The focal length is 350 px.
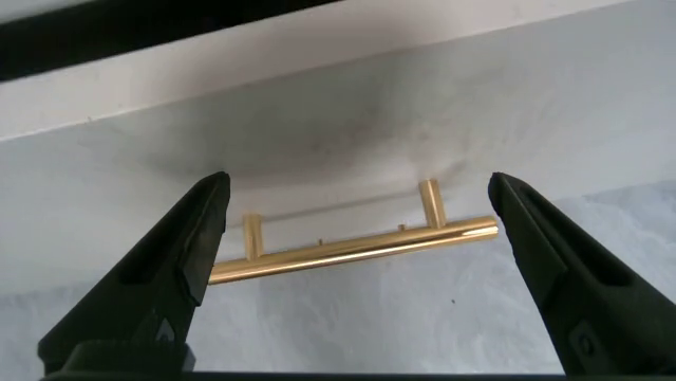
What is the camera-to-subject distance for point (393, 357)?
2.010 ft

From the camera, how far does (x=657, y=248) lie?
1.904 ft

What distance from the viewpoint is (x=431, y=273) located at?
2.055 feet

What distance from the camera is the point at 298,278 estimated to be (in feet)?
2.173

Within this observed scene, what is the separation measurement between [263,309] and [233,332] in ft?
0.247

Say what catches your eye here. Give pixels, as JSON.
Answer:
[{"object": "brass handle", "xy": [349, 249]}]

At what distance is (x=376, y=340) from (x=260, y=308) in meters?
0.229

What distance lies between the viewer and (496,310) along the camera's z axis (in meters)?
0.599

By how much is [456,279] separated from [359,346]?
21.4cm

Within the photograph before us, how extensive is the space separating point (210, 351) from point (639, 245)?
0.805 m

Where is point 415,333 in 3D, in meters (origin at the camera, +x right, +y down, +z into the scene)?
(0.144, 0.255, 0.613)

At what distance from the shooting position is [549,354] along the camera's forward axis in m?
0.577

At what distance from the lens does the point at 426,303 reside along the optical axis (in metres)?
0.619

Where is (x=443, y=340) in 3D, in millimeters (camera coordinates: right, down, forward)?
(191, 264, 606)

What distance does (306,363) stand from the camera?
24.79 inches
